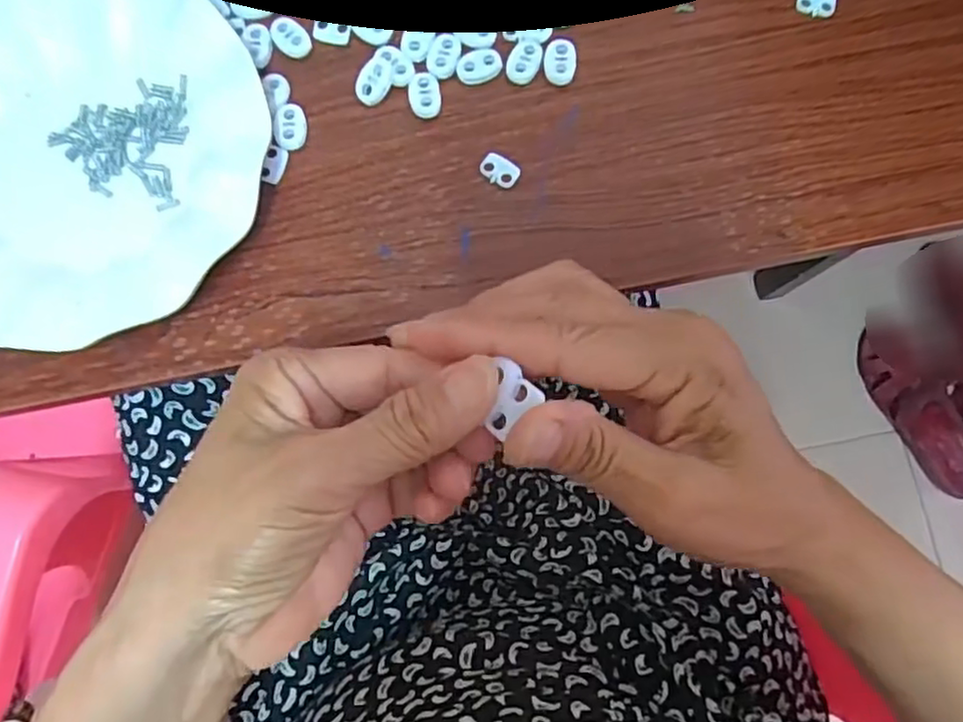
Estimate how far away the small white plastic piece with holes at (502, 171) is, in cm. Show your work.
Endpoints: (482, 160), (517, 181)
Physical span: about 2.0 cm
Apparent span = sqrt((517 - 482)^2 + (181 - 160)^2) = 41 px
Focal length: about 670 px
Depth = focal length * physical span / apparent span = 670 * 2.0 / 41 = 32.7 cm
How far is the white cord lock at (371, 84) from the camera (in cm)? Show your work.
Endpoints: (374, 56), (374, 106)
Physical span: about 2.5 cm
Apparent span = 106 - 56 = 50 px
Depth = focal length * physical span / apparent span = 670 * 2.5 / 50 = 33.5 cm
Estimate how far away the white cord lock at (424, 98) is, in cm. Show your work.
Endpoints: (425, 72), (425, 119)
Physical span: about 2.3 cm
Apparent span = 119 - 72 = 47 px
Depth = focal length * physical span / apparent span = 670 * 2.3 / 47 = 32.8 cm
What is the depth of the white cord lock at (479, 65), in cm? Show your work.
Endpoints: (455, 68), (502, 68)
Physical span: about 2.3 cm
Apparent span = 502 - 455 = 47 px
Depth = focal length * physical span / apparent span = 670 * 2.3 / 47 = 32.8 cm
